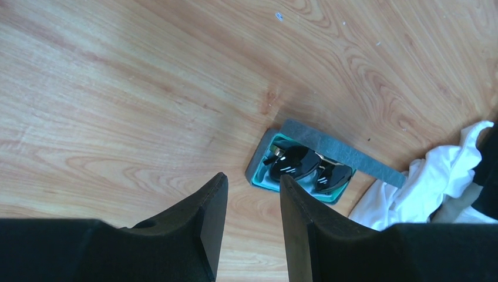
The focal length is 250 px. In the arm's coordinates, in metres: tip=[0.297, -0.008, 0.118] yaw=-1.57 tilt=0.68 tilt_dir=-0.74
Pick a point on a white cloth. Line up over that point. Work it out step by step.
White cloth: at (440, 174)
Going straight down, the gripper lands at: (198, 123)
Gap right in the image ≈ 0.400 m
Gap up in the image ≈ -0.134 m
Image right, in the arm's axes = (cos(yaw), sin(yaw)) = (cos(-1.57), sin(-1.57)) = (0.001, -1.000)
Image up, in the arm's axes = (-sin(yaw), cos(yaw)) = (1.000, 0.001)
Move = gap right × image right + gap up × image up = 0.400 × (0.001, -1.000) + (-0.134) × (1.000, 0.001) = (-0.134, -0.400) m
New position = tip + move = (0.297, -0.008) + (-0.134, -0.400) = (0.163, -0.408) m
Distance to move = √((-0.134)² + (-0.400)²) = 0.422 m
Lined up before moving (within 0.02 m)? 0.422 ≥ 0.02, so no
